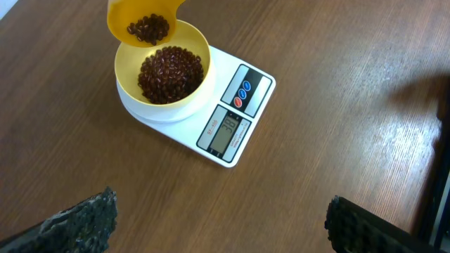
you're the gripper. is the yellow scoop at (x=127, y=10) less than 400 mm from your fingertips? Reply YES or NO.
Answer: YES
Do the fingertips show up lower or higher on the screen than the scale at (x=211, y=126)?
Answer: lower
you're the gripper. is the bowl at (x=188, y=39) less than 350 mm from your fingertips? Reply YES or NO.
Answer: YES
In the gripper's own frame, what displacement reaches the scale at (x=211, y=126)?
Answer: 19 mm left, 69 mm down and 220 mm forward
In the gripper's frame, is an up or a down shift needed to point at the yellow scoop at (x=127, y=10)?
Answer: up
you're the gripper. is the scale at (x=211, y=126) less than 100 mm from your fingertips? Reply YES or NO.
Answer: NO
